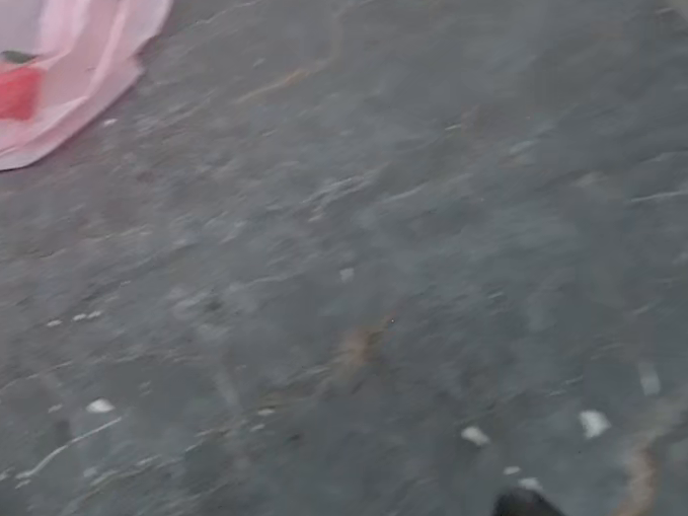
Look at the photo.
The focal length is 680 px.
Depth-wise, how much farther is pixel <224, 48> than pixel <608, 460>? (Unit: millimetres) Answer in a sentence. That's about 131mm.
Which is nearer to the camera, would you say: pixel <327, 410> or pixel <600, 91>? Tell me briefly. Closer: pixel <327, 410>
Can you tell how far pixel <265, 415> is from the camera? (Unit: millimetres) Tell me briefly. Roughly 318mm from the viewpoint.
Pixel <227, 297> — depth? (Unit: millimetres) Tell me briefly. About 348mm from the camera.
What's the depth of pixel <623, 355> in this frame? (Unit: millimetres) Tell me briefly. Somewhere near 351mm.
